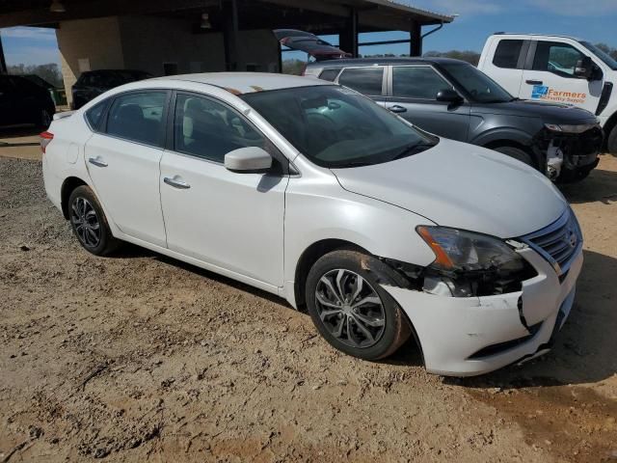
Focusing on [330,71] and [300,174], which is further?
[330,71]

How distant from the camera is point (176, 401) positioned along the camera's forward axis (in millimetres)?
2812

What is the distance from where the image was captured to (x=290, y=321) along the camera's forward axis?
11.9 feet

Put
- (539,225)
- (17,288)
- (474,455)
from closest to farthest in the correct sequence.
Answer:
1. (474,455)
2. (539,225)
3. (17,288)

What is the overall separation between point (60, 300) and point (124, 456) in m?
2.02

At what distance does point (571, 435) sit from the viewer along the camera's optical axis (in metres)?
2.50

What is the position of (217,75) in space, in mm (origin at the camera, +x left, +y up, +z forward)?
(739, 1262, 4246)

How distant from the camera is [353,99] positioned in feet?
13.8

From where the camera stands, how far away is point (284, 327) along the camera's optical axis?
3547 millimetres

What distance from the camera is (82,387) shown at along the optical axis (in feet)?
9.71

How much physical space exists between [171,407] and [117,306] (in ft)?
4.70

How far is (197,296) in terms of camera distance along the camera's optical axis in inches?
159

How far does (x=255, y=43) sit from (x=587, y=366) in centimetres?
2514

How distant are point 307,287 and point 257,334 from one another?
1.77ft

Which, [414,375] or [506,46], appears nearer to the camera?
[414,375]

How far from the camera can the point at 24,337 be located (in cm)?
354

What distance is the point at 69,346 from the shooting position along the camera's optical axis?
3.39 metres

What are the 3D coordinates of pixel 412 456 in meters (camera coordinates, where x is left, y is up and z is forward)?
(-0.47, -1.03, 2.39)

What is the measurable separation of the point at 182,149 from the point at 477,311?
2372 mm

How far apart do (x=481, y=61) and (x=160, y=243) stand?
7.66m

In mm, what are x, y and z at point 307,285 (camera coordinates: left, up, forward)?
(9, -333, 3201)

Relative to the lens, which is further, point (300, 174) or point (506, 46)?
point (506, 46)

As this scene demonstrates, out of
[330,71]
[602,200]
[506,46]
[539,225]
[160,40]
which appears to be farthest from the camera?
[160,40]
